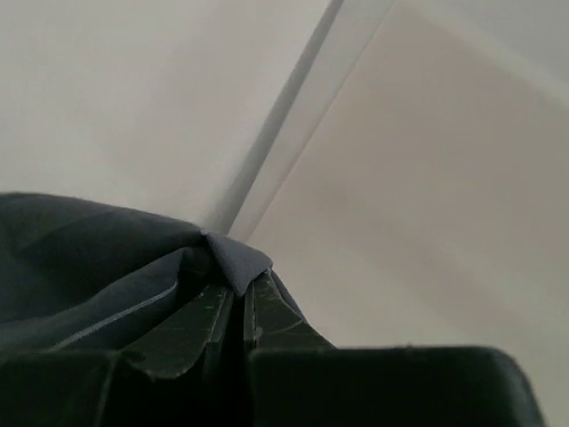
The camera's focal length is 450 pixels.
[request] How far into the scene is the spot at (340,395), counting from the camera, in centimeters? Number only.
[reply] 3.2
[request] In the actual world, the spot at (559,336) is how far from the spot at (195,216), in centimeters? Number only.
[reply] 53.5
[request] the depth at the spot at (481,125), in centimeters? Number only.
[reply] 55.6
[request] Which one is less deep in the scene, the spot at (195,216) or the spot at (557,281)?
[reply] spot at (557,281)
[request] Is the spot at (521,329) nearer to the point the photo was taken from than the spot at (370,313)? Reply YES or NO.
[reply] YES
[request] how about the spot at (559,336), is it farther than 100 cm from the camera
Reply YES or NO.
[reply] NO
